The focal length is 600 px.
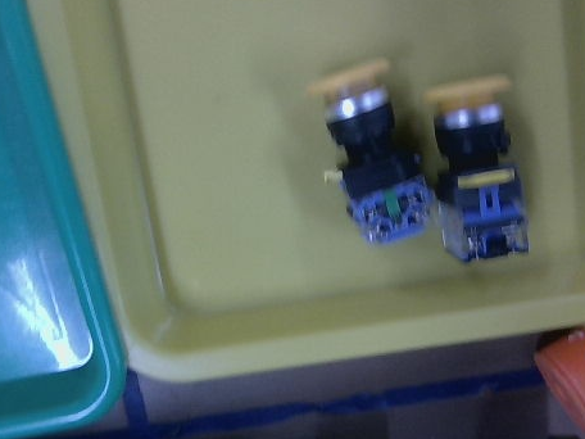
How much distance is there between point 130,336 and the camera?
26.1 centimetres

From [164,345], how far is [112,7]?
15.0 cm

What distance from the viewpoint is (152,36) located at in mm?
269

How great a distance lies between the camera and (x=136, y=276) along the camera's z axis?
27.0 centimetres

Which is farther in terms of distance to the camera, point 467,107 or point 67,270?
point 67,270

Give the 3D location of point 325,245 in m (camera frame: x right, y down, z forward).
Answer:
(0.016, 0.013, 0.283)

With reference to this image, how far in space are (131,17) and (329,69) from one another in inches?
3.53

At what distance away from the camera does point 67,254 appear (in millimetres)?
251

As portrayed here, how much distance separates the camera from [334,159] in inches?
10.93

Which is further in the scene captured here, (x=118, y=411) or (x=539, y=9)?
(x=118, y=411)

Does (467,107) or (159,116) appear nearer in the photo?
(467,107)

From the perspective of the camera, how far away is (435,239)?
283mm

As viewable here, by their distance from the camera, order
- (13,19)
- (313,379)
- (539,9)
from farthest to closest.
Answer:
(313,379), (539,9), (13,19)

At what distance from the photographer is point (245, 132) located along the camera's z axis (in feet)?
0.904

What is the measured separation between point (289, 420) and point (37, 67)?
0.647 ft

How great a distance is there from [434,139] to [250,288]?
0.365 ft

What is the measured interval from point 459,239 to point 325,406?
0.364 feet

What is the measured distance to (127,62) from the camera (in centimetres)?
27.1

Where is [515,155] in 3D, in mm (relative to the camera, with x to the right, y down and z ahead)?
(104, -30, 277)

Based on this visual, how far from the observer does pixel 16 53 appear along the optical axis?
9.51 inches

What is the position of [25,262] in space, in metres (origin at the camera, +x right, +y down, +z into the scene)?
(-0.124, 0.020, 0.281)

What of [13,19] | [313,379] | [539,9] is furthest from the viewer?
[313,379]

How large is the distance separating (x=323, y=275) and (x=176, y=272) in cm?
7.0
